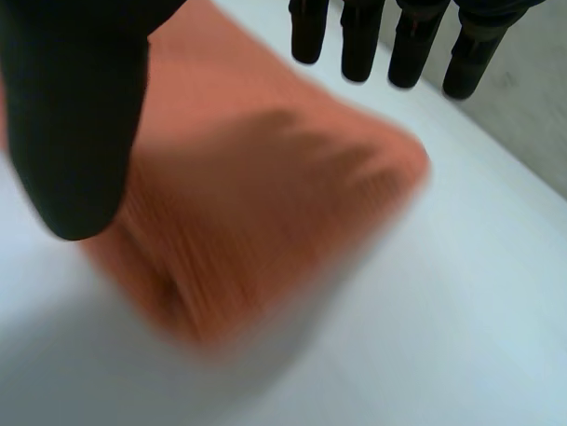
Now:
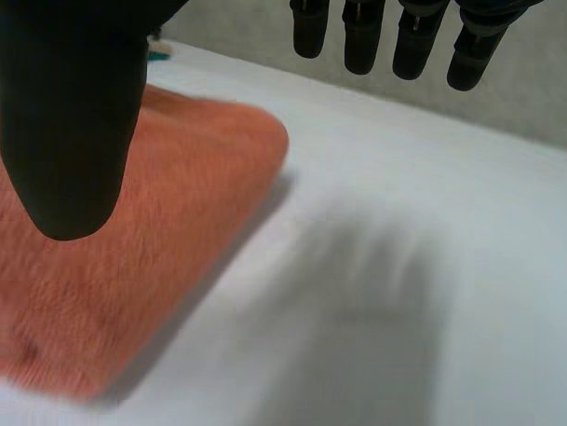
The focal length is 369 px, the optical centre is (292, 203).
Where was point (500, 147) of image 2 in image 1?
[495, 159]
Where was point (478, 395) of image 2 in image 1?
[362, 333]
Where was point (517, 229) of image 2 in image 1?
[473, 227]
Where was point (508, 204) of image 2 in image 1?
[477, 204]
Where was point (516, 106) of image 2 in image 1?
[529, 129]
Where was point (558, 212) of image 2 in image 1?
[517, 230]
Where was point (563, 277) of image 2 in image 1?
[492, 280]
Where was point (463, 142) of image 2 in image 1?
[464, 139]
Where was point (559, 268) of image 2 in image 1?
[492, 272]
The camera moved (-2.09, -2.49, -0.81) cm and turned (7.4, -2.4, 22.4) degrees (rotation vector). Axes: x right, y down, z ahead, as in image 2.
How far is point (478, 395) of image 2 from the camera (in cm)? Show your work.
In image 1: (362, 333)
Lens distortion: small
Corrected for the turn = (362, 333) rotated by (-7.4, 2.4, -22.4) degrees = (439, 347)
Disparity in y = 347 − 395 = -48 px
Pixels from centre = 347 − 203 = 144 px
Depth = (focal length × move down − pixels from centre × move ahead) / disparity = (369 × (-2.49) − 144 × (-0.81)) / (-48) = (-918.81 − (-116.64)) / (-48) = -802.17 / (-48) = 16.7 cm
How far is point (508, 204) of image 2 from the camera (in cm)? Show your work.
In image 1: (477, 204)
Lens distortion: small
Corrected for the turn = (477, 204) rotated by (-7.4, 2.4, -22.4) degrees = (491, 176)
Disparity in y = 176 − 204 = -28 px
Pixels from centre = 176 − 203 = -27 px
Depth = (focal length × move down − pixels from centre × move ahead) / disparity = (369 × (-2.49) − (-27) × (-0.81)) / (-28) = (-918.81 − 21.87) / (-28) = -940.68 / (-28) = 33.6 cm
